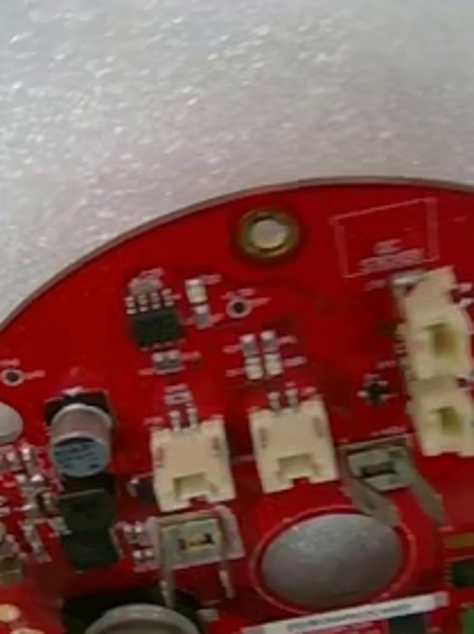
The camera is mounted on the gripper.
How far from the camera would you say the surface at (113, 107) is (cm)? It's 9.5 centimetres away.
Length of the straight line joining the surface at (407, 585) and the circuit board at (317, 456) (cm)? Best guess: 3.2 centimetres.
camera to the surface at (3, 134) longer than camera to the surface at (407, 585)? no
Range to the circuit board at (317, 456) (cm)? Somewhere near 9.6 centimetres.
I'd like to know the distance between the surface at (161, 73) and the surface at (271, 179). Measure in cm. About 1.7 centimetres.
